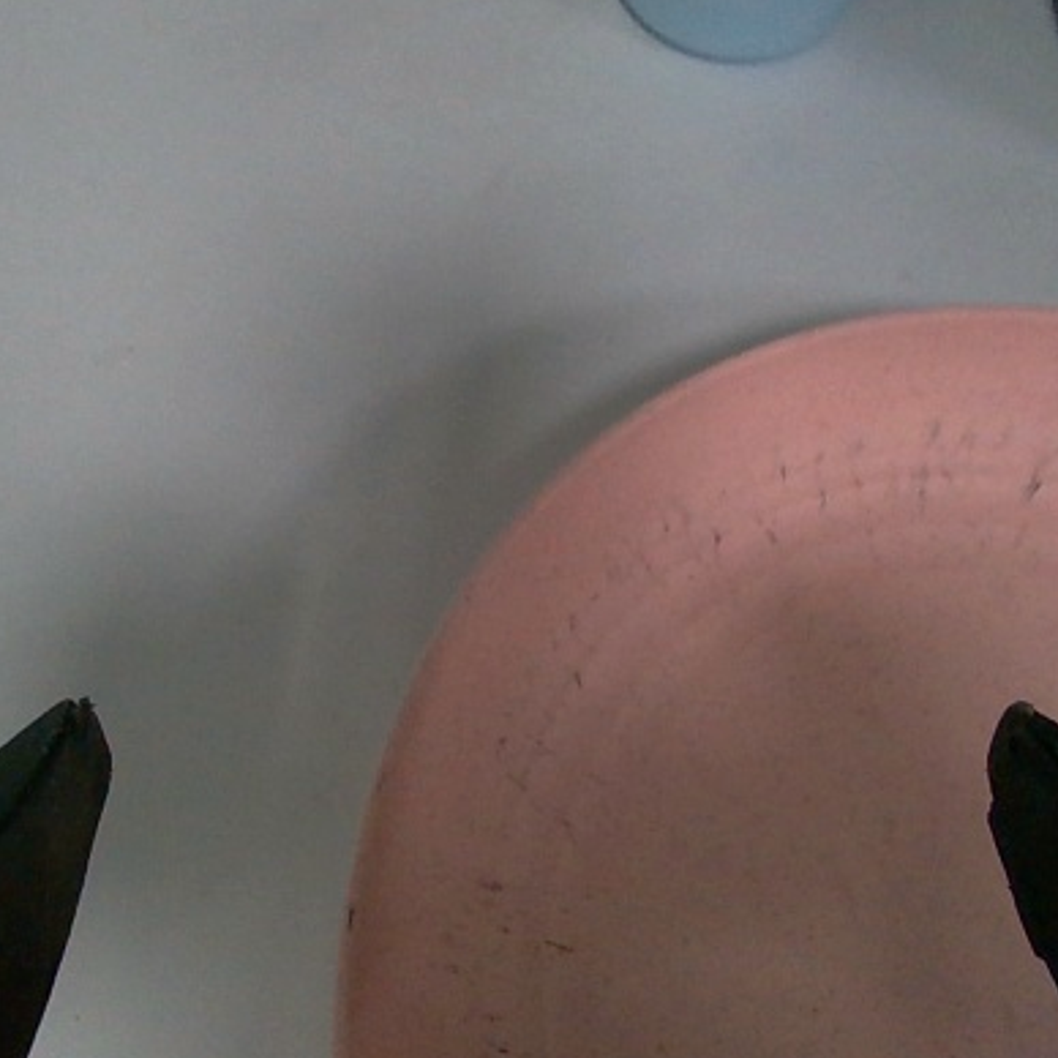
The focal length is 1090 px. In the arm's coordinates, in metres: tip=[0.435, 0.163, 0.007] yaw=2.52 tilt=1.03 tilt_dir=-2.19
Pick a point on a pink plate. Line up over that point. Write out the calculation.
Pink plate: pixel (677, 873)
Where the gripper would land: (471, 851)
Gap right in the image ≈ 0.034 m
Gap up in the image ≈ -0.001 m
Image right, in the arm's axes = (cos(yaw), sin(yaw)) = (cos(2.52), sin(2.52)) = (-0.813, 0.582)
Image up, in the arm's axes = (-sin(yaw), cos(yaw)) = (-0.582, -0.813)
Move = gap right × image right + gap up × image up = 0.034 × (-0.813, 0.582) + (-0.001) × (-0.582, -0.813) = (-0.027, 0.021) m
Target = tip + move = (0.435, 0.163) + (-0.027, 0.021) = (0.408, 0.184) m
Length of the move = √((-0.027)² + 0.021²) = 0.034 m
Lined up before moving (within 0.02 m)? 0.034 ≥ 0.02, so no
